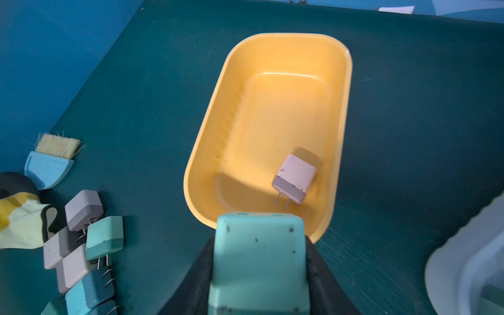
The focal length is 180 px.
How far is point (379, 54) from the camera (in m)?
0.280
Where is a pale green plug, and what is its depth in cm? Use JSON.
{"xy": [259, 258], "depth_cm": 8.0}
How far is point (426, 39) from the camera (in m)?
0.272
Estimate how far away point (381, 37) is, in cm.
28.9
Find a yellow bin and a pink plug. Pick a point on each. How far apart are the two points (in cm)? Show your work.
Yellow bin: at (207, 122), depth ~ 23.1 cm
Pink plug: at (296, 176), depth ~ 22.1 cm
Difference in the image plane ~ 13.0 cm
Depth difference = 23.1 - 22.1 = 1.0 cm
Distance = sqrt(difference in the image plane**2 + depth difference**2) = sqrt(13.0**2 + 1.0**2) = 13.0 cm
